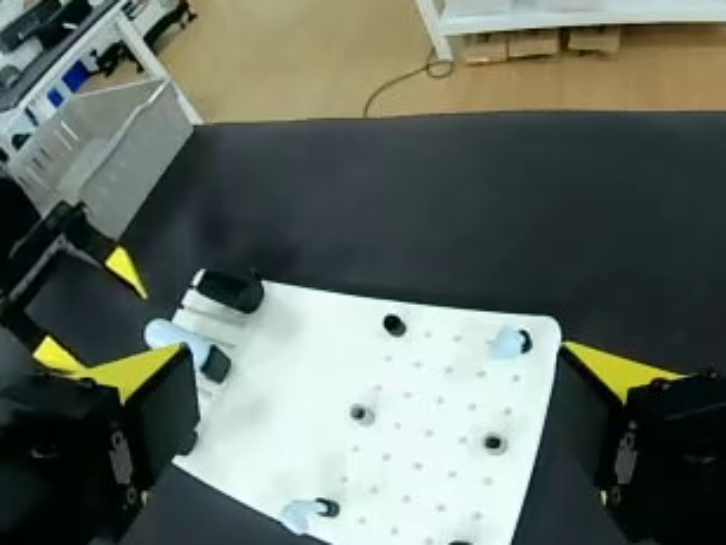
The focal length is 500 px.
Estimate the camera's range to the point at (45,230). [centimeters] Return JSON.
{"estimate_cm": 34.9}
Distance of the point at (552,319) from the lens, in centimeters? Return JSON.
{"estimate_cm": 26.9}
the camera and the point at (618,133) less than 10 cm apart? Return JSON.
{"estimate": false}
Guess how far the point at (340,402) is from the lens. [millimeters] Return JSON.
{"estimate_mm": 303}
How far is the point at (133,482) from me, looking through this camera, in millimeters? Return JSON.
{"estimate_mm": 80}
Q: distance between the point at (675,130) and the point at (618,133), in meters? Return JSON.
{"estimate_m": 0.044}
